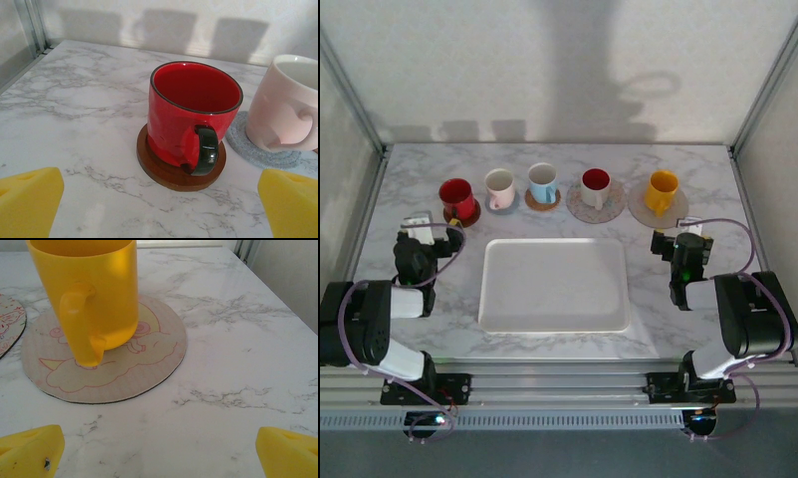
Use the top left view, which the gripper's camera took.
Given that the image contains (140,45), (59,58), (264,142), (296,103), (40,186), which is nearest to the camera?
(40,186)

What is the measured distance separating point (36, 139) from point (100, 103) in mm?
98

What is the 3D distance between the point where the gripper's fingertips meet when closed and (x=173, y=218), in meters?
0.11

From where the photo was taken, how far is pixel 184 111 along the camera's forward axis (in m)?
0.15

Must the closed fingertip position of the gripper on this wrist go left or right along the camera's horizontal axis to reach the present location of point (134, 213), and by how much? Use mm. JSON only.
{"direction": "left", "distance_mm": 24}

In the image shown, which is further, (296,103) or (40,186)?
(296,103)

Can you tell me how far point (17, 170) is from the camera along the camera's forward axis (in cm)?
20.1

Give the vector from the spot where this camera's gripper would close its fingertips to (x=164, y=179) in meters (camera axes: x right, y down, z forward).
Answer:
(0.005, 0.034, 0.106)

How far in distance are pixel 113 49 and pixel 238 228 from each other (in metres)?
0.40

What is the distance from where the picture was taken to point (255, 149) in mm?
253

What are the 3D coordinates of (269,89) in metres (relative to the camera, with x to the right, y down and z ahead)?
(0.119, -0.031, 0.206)

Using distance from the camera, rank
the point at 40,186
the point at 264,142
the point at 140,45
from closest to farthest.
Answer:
1. the point at 40,186
2. the point at 264,142
3. the point at 140,45

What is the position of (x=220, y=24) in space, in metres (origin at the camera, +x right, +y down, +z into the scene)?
(0.132, -0.198, 0.408)

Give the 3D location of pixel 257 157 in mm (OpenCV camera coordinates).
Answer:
(124, 50, 243)

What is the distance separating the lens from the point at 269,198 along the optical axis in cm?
8.7

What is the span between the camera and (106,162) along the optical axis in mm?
219

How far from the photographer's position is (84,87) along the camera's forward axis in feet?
1.05

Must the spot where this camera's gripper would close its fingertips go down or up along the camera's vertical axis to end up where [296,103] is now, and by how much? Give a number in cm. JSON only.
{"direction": "up", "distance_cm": 4.3}

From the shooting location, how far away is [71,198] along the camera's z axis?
186 mm

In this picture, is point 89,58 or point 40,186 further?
point 89,58

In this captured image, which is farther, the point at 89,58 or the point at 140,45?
the point at 140,45

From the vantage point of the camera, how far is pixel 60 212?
0.17 meters

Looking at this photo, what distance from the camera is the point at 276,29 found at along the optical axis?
40.8cm

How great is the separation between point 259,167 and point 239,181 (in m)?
0.04

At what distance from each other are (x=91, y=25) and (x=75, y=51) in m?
0.07

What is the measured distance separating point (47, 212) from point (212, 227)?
0.497 ft

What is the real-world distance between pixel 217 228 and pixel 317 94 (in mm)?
152
